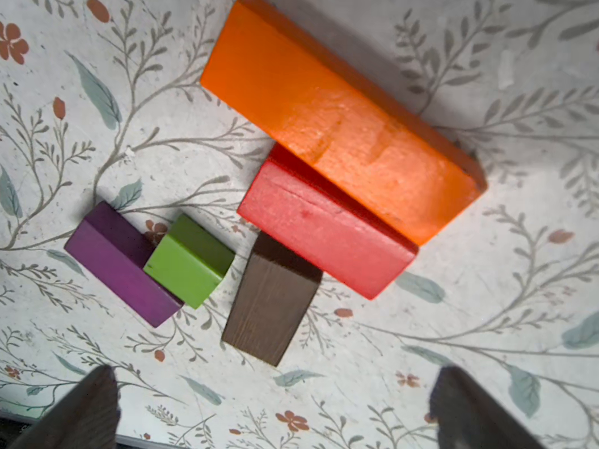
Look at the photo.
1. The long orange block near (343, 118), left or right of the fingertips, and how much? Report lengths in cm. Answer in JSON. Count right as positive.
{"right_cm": 1.7}
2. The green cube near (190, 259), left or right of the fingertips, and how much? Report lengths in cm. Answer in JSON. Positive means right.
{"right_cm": -4.0}
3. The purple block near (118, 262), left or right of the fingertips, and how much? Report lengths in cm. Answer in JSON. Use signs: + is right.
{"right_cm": -7.7}
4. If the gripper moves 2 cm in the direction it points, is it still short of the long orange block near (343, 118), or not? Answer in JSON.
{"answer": true}
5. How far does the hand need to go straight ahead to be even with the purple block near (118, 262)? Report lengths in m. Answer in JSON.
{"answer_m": 0.078}
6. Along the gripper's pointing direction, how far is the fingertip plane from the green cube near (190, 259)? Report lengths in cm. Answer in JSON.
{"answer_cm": 6.6}
